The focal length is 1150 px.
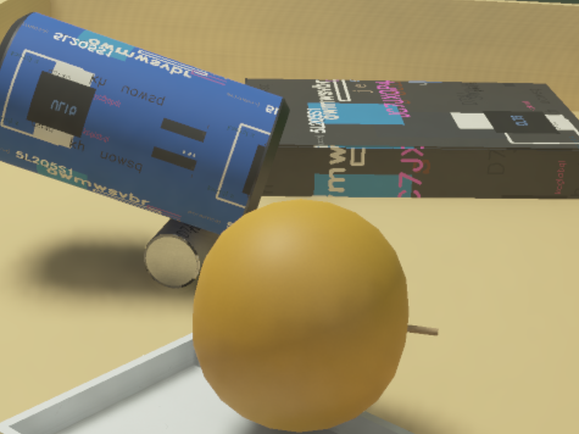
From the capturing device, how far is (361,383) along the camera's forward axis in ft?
1.16

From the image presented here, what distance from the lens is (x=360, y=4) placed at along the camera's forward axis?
2.554 feet

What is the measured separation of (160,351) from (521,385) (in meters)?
0.14

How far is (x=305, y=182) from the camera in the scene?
0.62 m

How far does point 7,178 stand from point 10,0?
0.15 meters

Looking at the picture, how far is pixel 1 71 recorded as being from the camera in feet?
1.55

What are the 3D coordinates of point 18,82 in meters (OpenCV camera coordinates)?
(-0.110, -0.055, 0.474)

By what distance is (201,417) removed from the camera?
0.41 meters

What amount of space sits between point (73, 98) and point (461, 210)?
22.8 centimetres

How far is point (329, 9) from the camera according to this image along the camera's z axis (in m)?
0.78

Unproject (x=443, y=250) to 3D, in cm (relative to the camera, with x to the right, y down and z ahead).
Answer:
(7.5, 1.6, 55.9)

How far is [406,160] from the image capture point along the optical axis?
616 mm

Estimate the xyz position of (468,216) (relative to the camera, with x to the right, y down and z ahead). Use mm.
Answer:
(94, 0, 601)

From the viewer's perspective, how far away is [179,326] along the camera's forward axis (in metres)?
0.48

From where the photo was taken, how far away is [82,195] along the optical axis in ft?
2.02
